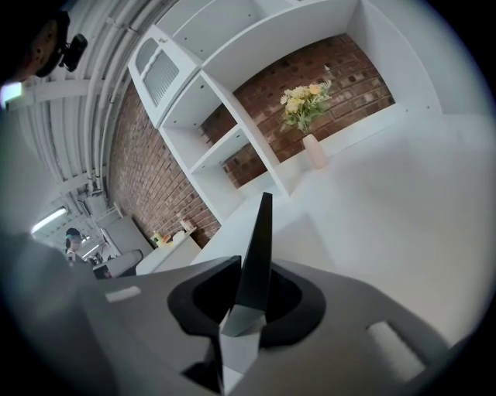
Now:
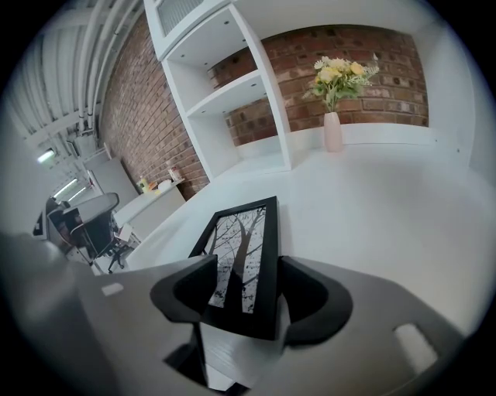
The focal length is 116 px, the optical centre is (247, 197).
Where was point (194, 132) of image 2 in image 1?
[199, 185]
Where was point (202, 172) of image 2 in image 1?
[212, 218]
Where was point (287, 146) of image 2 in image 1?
[278, 177]
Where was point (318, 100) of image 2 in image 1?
[294, 127]
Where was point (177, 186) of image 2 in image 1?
[191, 235]
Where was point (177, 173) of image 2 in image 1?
[188, 223]
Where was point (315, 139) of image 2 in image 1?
[302, 162]
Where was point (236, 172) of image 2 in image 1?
[243, 211]
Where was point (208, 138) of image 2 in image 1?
[212, 187]
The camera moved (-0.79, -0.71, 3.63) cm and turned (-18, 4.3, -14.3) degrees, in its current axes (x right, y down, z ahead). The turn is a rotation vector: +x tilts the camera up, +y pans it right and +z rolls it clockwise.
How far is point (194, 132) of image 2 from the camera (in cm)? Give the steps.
In image 1: (199, 185)
Lens distortion: too large to triangulate
Depth ≈ 33.0 cm
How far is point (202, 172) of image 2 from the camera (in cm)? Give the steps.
In image 1: (212, 218)
Lens distortion: small
Corrected for the turn = (212, 218) rotated by (18, -4.3, 14.3) degrees = (202, 171)
Shift in y = 171 − 172 = -1 px, too small to triangulate
Depth ≈ 83.2 cm
